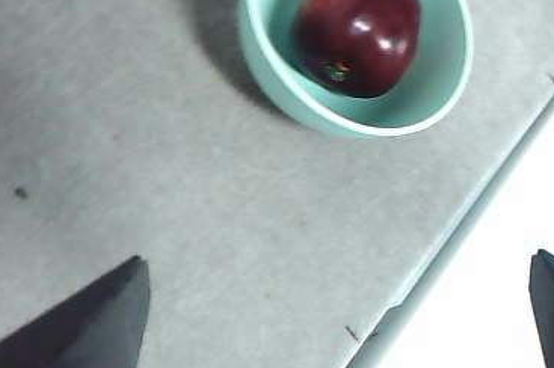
Quick one: lateral offset from the jaws to the bowl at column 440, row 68?

Right 4.8 centimetres.

Tool tip moves 43 centimetres along its heading. Still short of the bowl afterwards?

No.

